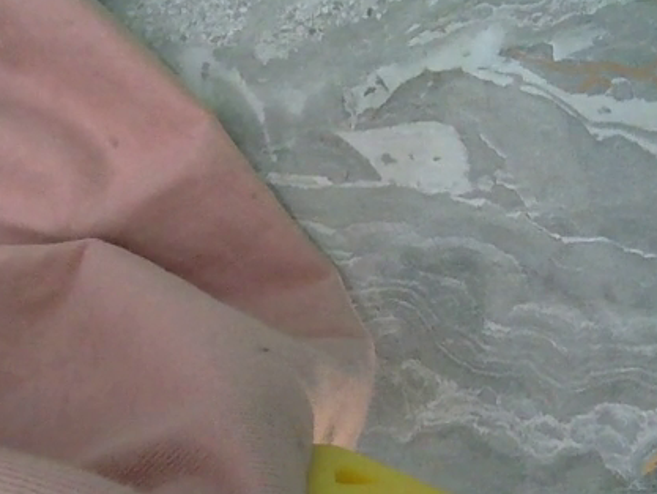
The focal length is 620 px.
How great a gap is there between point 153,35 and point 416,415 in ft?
0.442

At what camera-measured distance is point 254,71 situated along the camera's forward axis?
0.586 feet

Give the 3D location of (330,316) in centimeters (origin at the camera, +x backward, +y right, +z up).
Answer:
(-16.7, 0.0, -1.9)

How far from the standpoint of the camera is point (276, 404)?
3.51 inches

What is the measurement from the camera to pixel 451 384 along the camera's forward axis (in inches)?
6.47

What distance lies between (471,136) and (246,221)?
6.5 centimetres

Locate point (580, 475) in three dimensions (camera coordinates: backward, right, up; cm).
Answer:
(-15.8, 6.4, -5.8)

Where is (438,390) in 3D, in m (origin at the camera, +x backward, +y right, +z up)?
(-0.165, 0.029, -0.038)

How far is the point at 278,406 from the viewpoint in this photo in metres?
0.089

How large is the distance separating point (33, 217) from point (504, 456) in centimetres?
14.5

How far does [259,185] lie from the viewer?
170mm

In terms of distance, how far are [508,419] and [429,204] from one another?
0.060 meters

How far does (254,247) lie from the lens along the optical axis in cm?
16.8

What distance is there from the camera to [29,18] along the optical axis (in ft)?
0.539

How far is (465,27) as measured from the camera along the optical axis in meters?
0.170

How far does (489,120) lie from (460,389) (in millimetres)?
72

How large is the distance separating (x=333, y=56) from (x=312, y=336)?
79 millimetres

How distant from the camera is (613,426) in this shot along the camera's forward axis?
158mm
